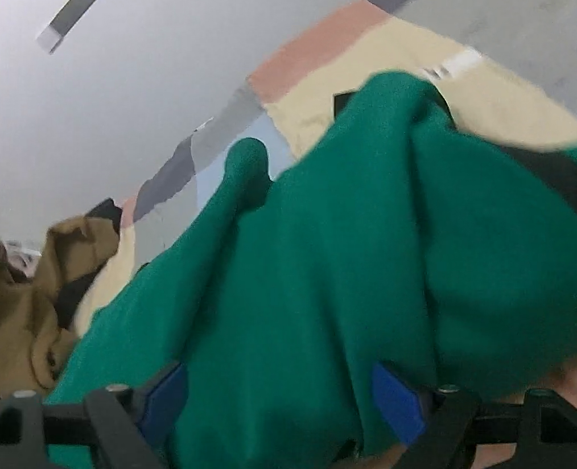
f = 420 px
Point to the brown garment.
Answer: (5,309)
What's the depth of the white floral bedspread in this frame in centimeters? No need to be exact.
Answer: no white floral bedspread visible
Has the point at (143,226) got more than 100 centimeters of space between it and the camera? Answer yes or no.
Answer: no
